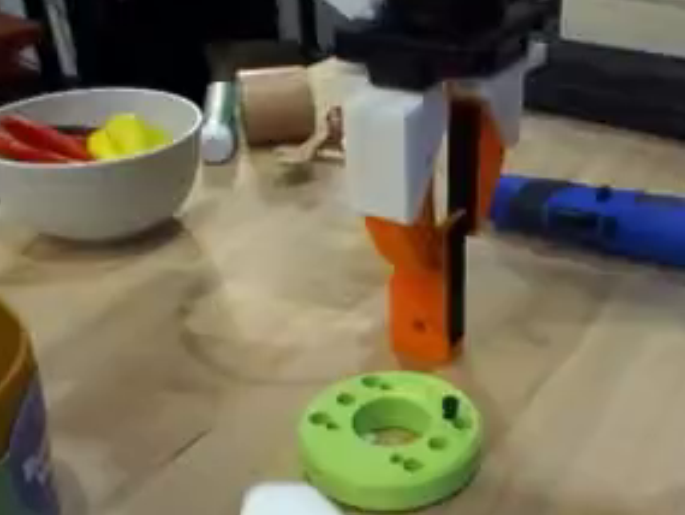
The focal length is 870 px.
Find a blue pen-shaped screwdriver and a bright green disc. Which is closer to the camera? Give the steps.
Blue pen-shaped screwdriver: at (669, 232), depth ≈ 57.1 cm
Bright green disc: at (392, 424), depth ≈ 44.4 cm
Depths: 44.4 < 57.1
Closer to the camera: bright green disc
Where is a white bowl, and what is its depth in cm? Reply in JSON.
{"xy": [99, 200], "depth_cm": 55.9}
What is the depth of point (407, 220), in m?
0.398
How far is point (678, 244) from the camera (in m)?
0.571
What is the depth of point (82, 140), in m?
0.624
